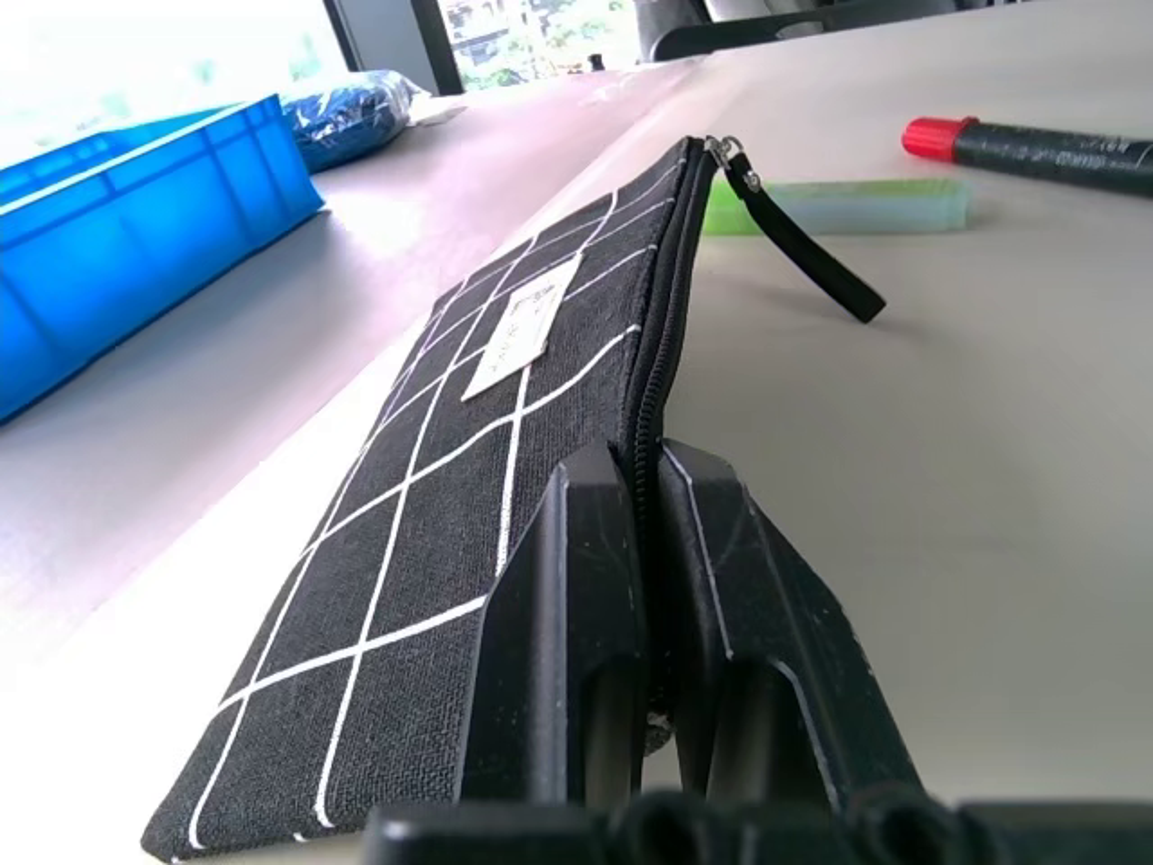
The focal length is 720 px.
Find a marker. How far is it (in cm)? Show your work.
Location: (1114, 163)
Edge pixels: (1026, 175), (1032, 129)
Span in the image = sqrt((1032 - 1026)^2 + (175 - 129)^2) = 46 px
Physical span ≈ 1.8 cm
Distance = focal length * physical span / span in the image = 720 * 1.8 / 46 = 28.2 cm
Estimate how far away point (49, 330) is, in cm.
37.3
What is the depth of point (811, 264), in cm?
22.0
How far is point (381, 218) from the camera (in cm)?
47.2
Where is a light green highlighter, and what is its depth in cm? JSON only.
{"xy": [926, 206], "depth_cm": 27.3}
